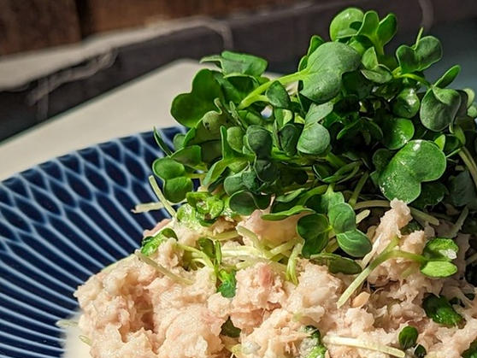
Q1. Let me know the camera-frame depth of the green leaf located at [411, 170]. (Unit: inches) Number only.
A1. 12.5

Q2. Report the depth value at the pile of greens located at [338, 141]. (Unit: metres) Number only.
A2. 0.329

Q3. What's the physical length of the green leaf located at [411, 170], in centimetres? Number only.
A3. 1.8

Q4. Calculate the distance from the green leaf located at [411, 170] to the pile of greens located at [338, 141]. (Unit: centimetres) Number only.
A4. 2.3

